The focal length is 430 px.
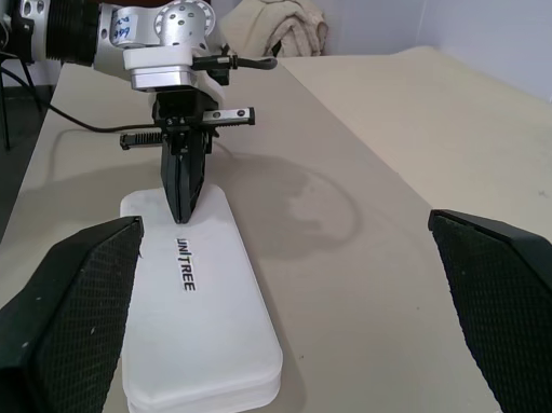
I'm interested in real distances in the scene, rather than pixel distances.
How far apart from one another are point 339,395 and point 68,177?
1.046ft

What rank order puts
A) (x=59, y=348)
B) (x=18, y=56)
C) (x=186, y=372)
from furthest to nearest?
(x=18, y=56) → (x=186, y=372) → (x=59, y=348)

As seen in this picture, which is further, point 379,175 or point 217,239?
point 379,175

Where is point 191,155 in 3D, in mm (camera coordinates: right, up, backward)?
(-68, 41, -342)

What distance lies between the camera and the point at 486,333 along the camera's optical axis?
82 millimetres

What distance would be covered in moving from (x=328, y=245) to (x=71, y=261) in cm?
30.0

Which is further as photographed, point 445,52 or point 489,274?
point 445,52

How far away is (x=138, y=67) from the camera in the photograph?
29.6cm

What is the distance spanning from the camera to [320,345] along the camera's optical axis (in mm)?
277

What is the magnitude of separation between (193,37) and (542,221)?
0.360 m

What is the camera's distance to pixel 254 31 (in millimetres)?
1221

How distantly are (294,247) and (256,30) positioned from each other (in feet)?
3.353

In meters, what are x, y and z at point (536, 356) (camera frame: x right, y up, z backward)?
(0.041, -0.024, -0.070)

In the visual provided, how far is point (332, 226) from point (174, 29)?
0.683 ft

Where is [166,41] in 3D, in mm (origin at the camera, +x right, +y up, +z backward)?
(-83, 126, -316)

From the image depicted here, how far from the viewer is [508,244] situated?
77mm

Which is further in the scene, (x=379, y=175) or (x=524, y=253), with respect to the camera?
(x=379, y=175)

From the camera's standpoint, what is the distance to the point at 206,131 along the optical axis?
35.7cm

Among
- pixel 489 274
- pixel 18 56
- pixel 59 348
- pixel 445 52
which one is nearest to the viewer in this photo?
pixel 59 348

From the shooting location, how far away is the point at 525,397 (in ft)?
0.235

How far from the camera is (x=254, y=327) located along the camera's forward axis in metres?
0.262

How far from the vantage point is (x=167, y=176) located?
338 millimetres

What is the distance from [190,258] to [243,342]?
79 millimetres
